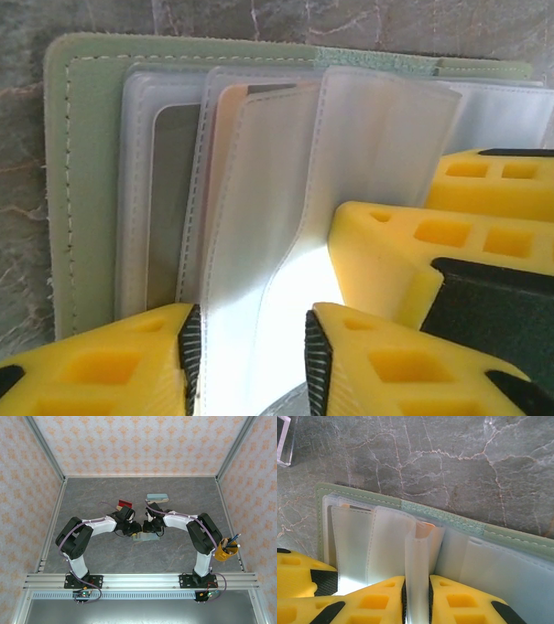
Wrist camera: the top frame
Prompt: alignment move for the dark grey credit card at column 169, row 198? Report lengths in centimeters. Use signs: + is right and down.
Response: -1.6, -2.8

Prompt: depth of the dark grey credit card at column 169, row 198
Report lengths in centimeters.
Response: 8.5

